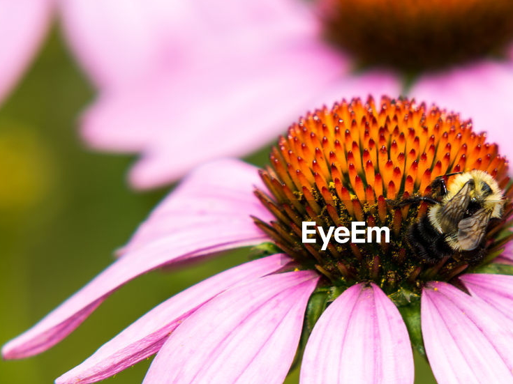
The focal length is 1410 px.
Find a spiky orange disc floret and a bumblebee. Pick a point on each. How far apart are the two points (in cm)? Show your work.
Spiky orange disc floret: pixel (373, 186), depth ≈ 17.9 cm
Bumblebee: pixel (455, 214), depth ≈ 17.0 cm
Difference in the image plane ≈ 1.1 cm
Depth difference = 17.9 − 17.0 = 0.9 cm
Total distance = √(difference in the image plane² + depth difference²) = √(1.1² + 0.9²) = 1.4 cm
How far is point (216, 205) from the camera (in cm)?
19.5
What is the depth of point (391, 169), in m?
0.180
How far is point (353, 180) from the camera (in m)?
0.179
